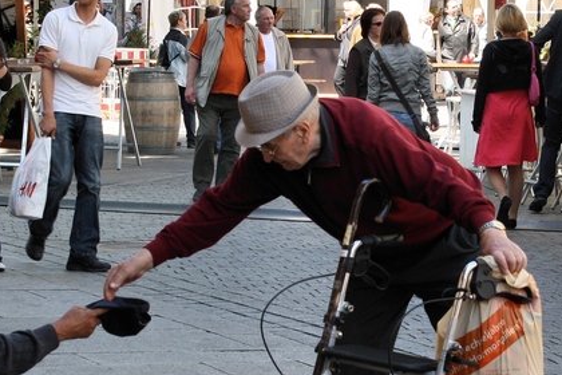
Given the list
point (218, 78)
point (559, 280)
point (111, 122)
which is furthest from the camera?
point (111, 122)

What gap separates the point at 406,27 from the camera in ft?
45.4

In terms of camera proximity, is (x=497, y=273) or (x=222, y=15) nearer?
(x=497, y=273)

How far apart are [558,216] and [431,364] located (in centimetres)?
1065

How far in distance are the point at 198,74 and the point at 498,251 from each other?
31.3 ft

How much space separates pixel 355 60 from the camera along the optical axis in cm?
1451

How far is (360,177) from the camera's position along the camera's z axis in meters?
4.98

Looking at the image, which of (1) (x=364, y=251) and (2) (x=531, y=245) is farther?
(2) (x=531, y=245)

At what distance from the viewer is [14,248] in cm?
1215

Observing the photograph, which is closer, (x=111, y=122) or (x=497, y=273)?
(x=497, y=273)

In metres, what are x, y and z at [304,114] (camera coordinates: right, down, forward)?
(0.07, -0.21, 4.83)

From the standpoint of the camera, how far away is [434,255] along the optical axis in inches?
206

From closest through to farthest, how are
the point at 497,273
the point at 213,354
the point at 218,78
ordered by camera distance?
the point at 497,273 → the point at 213,354 → the point at 218,78

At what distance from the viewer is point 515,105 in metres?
14.1

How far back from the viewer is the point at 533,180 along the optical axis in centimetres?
1689

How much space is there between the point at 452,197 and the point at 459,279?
24 centimetres

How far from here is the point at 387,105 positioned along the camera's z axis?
45.9 feet

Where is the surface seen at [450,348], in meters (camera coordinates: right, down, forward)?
(0.48, 0.46, 4.72)

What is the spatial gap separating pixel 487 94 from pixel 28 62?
442 cm

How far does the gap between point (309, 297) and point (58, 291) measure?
1.54m

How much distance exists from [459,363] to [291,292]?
577 cm

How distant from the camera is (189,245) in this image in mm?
5283

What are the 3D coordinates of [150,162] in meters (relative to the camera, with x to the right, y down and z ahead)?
(-1.49, -0.28, 19.18)
